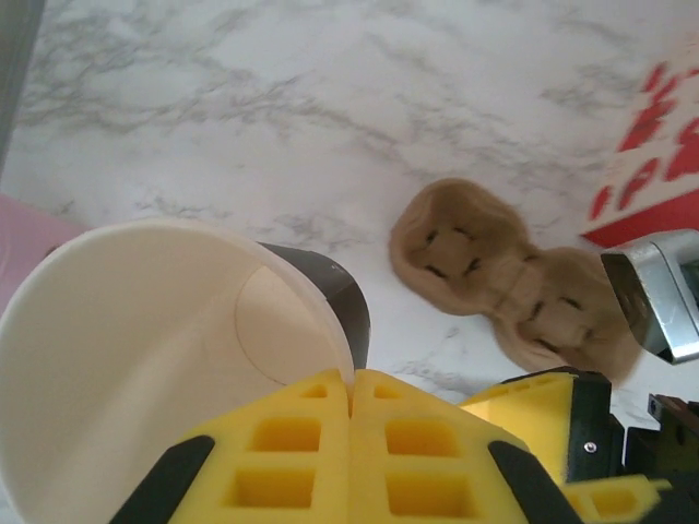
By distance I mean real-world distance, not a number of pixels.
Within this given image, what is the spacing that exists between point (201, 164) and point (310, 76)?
149mm

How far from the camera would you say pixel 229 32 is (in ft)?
1.530

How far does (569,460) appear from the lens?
0.655ft

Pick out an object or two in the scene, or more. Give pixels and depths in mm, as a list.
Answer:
- brown pulp cup carrier (513, 288): 347 mm
- takeout coffee cup (165, 329): 149 mm

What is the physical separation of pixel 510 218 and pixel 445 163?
4.25 inches

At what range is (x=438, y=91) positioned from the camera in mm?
455

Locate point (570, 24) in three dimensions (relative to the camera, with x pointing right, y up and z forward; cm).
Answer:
(24.9, 26.3, 47.3)

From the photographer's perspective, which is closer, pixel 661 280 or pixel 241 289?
pixel 661 280

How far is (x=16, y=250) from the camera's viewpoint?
0.284 m

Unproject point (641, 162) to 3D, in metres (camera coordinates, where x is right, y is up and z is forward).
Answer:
(0.261, 0.087, 0.376)

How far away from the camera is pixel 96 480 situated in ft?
0.402

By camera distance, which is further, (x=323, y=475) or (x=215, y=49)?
(x=215, y=49)

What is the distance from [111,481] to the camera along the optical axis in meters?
0.125

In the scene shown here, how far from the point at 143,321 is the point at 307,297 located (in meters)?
0.079

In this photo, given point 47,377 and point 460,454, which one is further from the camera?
point 47,377

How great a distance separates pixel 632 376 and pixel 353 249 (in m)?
0.289

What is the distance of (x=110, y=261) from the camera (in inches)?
4.44

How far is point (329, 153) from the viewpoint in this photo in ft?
1.441
